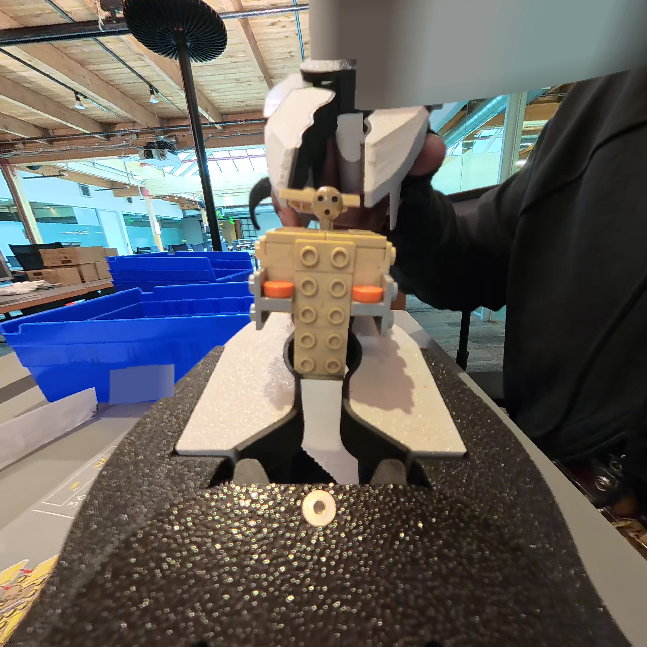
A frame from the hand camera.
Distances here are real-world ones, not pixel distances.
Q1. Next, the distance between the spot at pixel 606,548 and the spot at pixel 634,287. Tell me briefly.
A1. Roughly 15.8cm in a straight line.

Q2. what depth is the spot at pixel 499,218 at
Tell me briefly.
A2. Its depth is about 35.5cm.

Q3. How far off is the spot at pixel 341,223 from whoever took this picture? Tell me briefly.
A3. Depth: 19.6cm.

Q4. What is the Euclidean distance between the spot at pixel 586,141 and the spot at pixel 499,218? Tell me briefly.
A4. approx 12.2cm

